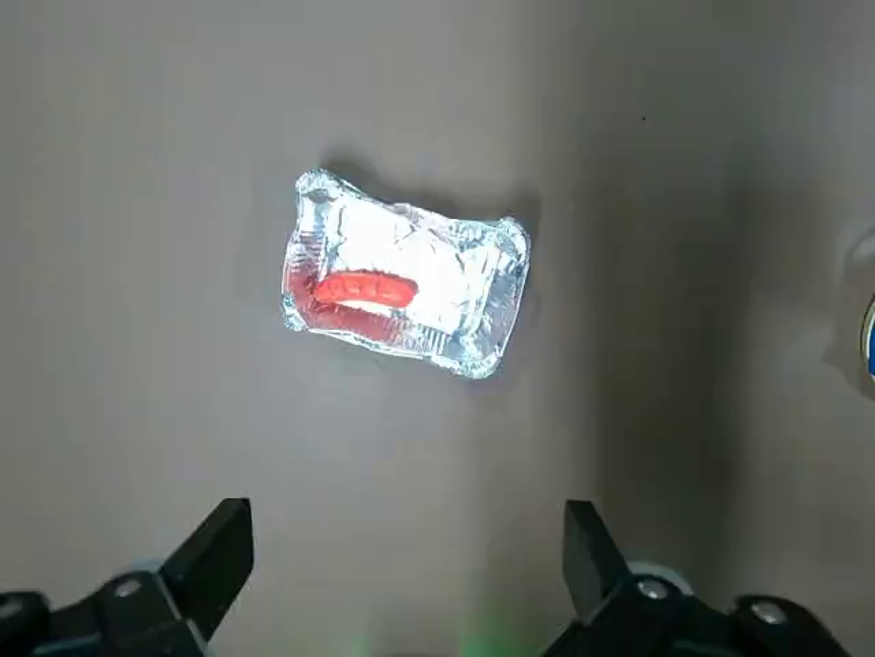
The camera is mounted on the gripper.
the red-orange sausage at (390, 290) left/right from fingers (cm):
5 to the left
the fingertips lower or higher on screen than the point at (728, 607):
higher
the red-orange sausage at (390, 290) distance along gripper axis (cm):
38
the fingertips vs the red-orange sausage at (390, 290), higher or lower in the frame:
lower
